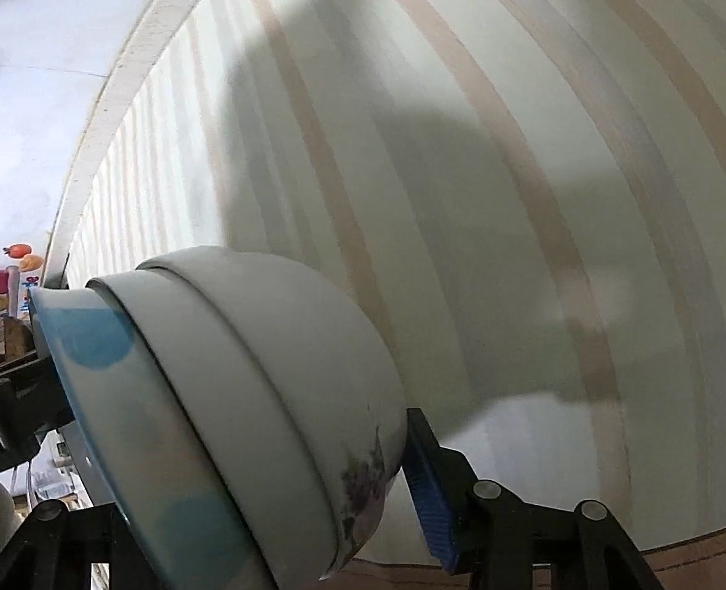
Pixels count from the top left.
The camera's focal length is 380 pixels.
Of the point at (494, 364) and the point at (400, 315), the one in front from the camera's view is the point at (494, 364).
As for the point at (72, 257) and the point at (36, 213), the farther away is the point at (72, 257).
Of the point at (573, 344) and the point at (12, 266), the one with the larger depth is the point at (12, 266).
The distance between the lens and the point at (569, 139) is 108 millimeters.
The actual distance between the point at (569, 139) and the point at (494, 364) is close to 83 millimeters.
